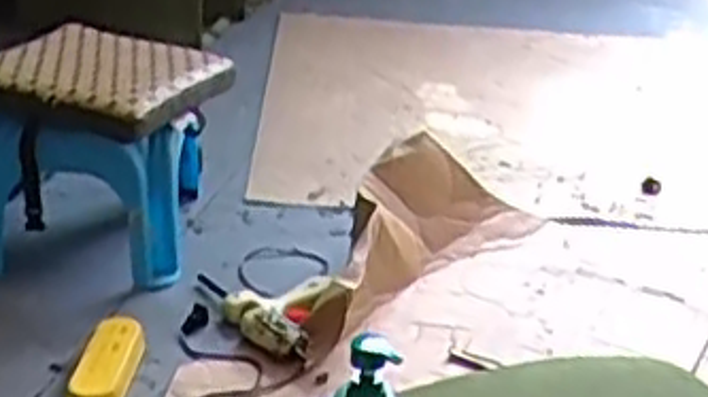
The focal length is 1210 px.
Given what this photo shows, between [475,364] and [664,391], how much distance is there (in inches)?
12.31

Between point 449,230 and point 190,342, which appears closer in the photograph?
point 190,342

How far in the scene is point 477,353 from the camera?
1512 mm

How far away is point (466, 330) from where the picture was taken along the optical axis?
155.5 cm

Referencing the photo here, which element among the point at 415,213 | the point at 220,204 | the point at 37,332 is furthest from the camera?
the point at 220,204

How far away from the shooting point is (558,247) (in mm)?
1788

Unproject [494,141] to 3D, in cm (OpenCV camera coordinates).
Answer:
(25.5, -10.4, 219.6)

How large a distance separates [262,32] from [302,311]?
47.56 inches

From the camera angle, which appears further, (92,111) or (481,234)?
(481,234)

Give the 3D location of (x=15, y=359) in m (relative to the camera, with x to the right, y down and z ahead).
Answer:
(-0.396, 0.190, 1.426)

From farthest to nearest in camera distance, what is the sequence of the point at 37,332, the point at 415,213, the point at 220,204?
the point at 220,204 → the point at 415,213 → the point at 37,332

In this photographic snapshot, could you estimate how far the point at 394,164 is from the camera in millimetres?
1640

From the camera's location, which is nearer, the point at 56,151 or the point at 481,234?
the point at 56,151

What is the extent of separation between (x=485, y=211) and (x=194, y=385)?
53.6 centimetres

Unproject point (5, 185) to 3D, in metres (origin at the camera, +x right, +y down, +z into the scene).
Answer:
(-0.450, -0.016, 1.581)

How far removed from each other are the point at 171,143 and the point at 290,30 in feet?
3.21

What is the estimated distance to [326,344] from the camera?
142.7 centimetres

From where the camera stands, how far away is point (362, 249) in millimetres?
1518

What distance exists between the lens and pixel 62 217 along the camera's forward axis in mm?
1796

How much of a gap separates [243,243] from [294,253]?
0.248 ft

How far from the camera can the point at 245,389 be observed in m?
1.41

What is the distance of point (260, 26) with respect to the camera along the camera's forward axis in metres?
2.65

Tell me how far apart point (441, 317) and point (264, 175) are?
1.556 ft
